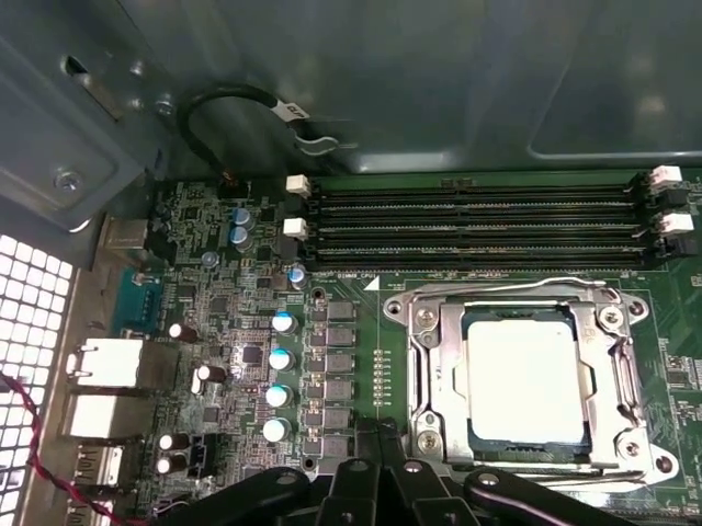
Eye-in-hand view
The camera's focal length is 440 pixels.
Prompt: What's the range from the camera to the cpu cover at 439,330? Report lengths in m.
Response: about 0.170 meters

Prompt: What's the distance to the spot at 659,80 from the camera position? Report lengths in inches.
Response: about 5.6 inches

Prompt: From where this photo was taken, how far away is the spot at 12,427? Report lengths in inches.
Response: about 5.2 inches

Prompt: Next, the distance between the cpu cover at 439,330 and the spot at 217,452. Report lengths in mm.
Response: about 98 millimeters

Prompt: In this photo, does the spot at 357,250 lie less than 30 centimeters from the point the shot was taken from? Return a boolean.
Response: true

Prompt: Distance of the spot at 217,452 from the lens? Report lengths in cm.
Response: about 16.8 centimeters

